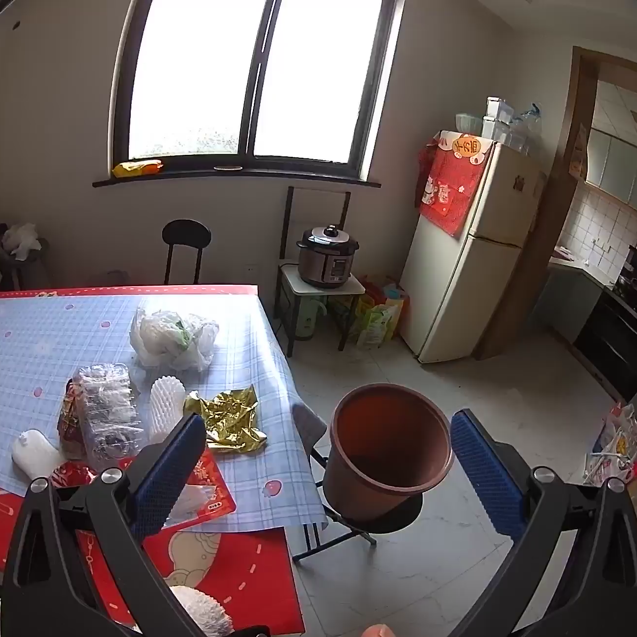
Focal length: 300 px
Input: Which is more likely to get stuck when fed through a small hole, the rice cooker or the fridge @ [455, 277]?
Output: the fridge
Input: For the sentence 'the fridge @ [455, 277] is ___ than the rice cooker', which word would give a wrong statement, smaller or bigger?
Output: smaller
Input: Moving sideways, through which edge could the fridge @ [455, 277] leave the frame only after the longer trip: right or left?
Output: left
